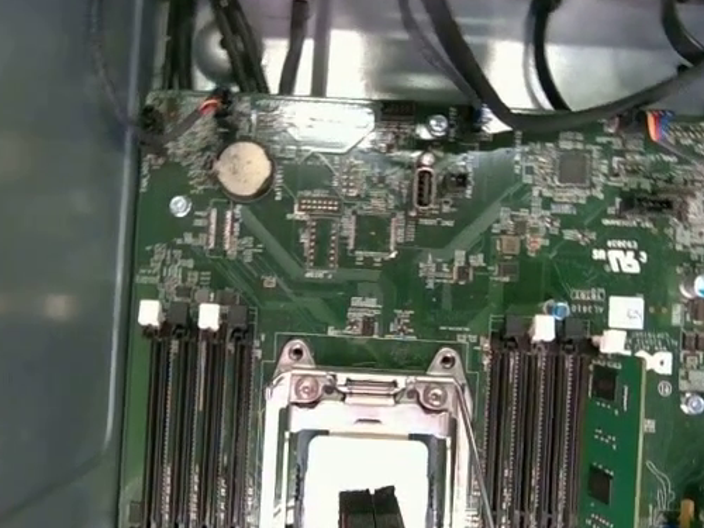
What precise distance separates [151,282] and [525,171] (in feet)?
0.479

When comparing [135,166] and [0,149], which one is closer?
[0,149]

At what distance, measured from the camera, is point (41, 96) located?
0.144 meters

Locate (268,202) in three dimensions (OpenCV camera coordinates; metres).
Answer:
(-0.031, -0.023, 0.209)

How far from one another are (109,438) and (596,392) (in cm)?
17.2

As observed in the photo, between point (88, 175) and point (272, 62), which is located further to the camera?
point (272, 62)

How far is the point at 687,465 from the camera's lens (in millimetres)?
206

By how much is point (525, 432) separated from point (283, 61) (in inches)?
6.80

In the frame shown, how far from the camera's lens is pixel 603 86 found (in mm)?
229

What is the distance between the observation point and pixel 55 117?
0.152m

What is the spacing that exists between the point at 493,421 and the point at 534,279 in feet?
0.180

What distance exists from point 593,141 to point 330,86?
0.342 ft

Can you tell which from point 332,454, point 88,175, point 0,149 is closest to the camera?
point 0,149

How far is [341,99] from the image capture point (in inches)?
8.39

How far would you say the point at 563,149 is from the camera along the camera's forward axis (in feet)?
0.702

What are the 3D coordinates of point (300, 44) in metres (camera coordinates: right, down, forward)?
(-0.021, -0.089, 0.230)

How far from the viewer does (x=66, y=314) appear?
0.162 metres

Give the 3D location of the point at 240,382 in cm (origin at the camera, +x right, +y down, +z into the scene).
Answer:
(-4.1, 4.3, 20.2)

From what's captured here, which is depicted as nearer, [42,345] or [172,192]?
[42,345]

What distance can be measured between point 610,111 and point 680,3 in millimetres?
71

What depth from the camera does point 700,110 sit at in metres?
0.229

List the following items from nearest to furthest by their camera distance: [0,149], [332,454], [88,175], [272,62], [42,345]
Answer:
[0,149]
[42,345]
[88,175]
[332,454]
[272,62]

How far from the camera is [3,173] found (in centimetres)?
12.8
